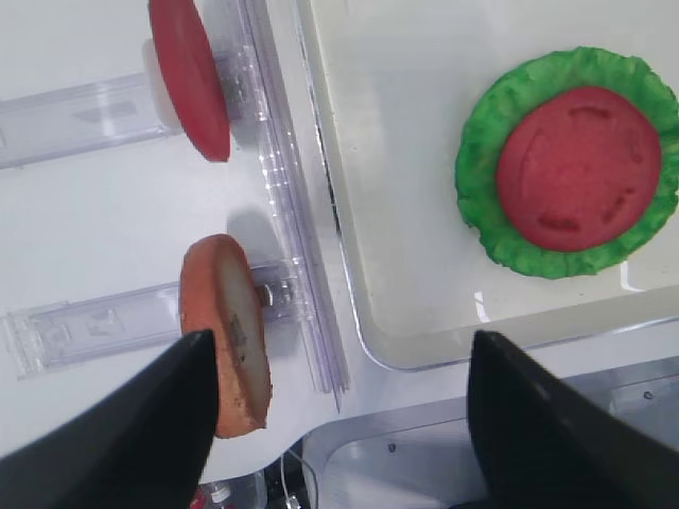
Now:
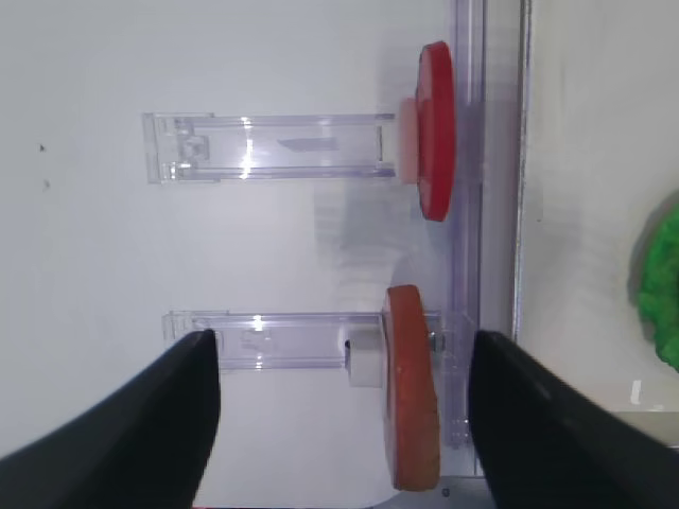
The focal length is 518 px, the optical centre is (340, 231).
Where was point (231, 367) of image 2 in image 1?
[83, 358]
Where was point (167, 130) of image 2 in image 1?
out of view
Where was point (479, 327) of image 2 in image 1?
[322, 267]
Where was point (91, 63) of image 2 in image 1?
out of view
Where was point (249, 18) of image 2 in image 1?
out of view
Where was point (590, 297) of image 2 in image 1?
[424, 216]
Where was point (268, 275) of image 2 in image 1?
[97, 256]
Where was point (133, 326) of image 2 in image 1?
out of view
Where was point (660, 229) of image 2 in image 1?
[463, 132]
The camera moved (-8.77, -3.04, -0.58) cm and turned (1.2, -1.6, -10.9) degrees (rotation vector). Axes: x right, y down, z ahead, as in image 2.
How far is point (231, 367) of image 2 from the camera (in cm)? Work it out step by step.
Same point in image 1: (83, 358)
Lens distortion: small
Corrected for the turn = (83, 358) rotated by (-1.2, 1.6, 10.9) degrees = (80, 318)
Disparity in x = 80 − 231 = -151 px
Pixels from centre = 80 − 340 = -260 px
Depth = (focal length × move right − pixels from centre × move ahead) / disparity = (518 × (-8.77) − (-260) × (-0.58)) / (-151) = (-4542.86 − 150.8) / (-151) = -4693.66 / (-151) = 31.1 cm
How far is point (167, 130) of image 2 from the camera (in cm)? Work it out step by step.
Same point in image 1: out of view, so can't triangulate
Depth ≈ 29.1 cm
